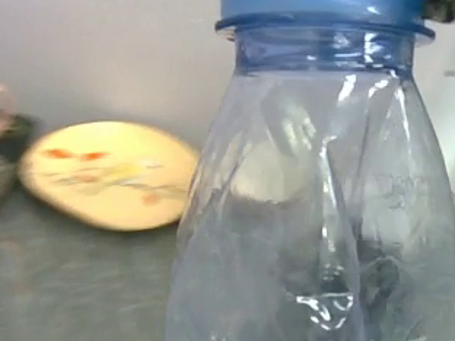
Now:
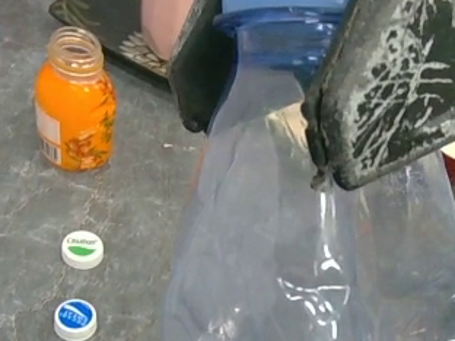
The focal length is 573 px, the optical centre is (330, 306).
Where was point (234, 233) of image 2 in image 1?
moved
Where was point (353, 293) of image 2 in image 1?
moved
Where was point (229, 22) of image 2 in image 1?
moved
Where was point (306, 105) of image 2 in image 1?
moved
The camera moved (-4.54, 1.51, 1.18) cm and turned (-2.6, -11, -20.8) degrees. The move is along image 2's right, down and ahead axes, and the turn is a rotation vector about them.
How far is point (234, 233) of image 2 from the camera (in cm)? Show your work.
Match in image 1: it moved, so can't triangulate
Depth ≈ 8.9 cm
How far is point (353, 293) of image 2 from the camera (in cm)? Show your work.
Match in image 1: it moved, so can't triangulate
Depth ≈ 8.9 cm
